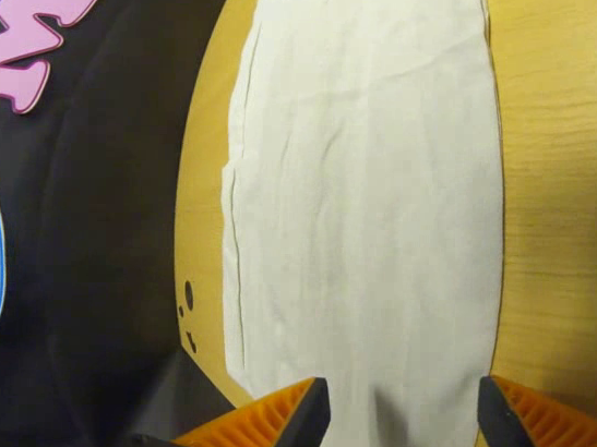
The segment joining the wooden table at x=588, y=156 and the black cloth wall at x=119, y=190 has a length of 672 millimetres.
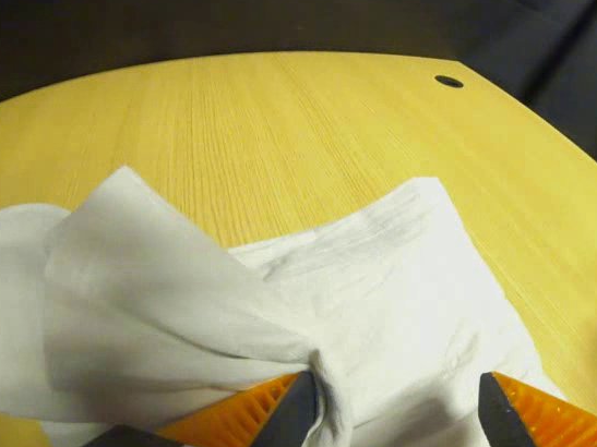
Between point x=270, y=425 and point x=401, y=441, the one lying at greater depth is point x=401, y=441.
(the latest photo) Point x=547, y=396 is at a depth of 92 millimetres.
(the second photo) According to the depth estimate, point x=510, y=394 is 101 millimetres from the camera.
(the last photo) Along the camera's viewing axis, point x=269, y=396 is 125 millimetres out.
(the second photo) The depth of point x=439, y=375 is 175 millimetres.
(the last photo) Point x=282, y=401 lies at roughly 120 millimetres from the camera.
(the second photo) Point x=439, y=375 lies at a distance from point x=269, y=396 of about 109 millimetres.
